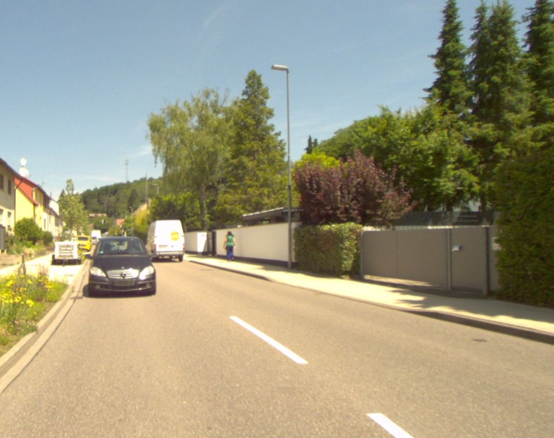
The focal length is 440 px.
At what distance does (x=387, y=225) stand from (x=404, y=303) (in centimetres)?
609

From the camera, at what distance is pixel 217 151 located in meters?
35.4

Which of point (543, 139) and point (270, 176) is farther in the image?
point (270, 176)

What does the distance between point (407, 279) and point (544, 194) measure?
4940 mm

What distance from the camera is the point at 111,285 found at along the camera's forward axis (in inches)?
407

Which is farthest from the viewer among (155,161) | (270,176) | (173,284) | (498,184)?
(155,161)

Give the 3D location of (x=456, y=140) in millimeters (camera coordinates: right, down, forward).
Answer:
(7058, -3303, 22530)

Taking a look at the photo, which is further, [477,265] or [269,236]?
[269,236]

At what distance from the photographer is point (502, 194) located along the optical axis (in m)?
10.2

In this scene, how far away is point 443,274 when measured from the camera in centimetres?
1250

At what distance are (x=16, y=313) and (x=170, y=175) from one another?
31.6 meters

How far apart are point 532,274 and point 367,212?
806 centimetres

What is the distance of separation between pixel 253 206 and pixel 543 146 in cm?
1461

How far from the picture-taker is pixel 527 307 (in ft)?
32.2

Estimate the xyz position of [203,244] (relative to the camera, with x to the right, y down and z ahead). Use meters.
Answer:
(-5.99, 2.00, 34.60)

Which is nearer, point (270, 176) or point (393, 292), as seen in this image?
point (393, 292)

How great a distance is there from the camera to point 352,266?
15468 millimetres

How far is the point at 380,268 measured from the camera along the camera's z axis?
48.4 ft

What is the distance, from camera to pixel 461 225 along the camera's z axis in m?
21.8

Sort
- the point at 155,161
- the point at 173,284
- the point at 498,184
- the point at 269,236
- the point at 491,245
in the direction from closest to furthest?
the point at 498,184, the point at 491,245, the point at 173,284, the point at 269,236, the point at 155,161

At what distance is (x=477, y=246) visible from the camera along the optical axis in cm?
1161

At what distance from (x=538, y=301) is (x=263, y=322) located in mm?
4733

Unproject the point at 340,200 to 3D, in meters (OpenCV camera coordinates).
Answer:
(1.89, -0.62, 17.05)
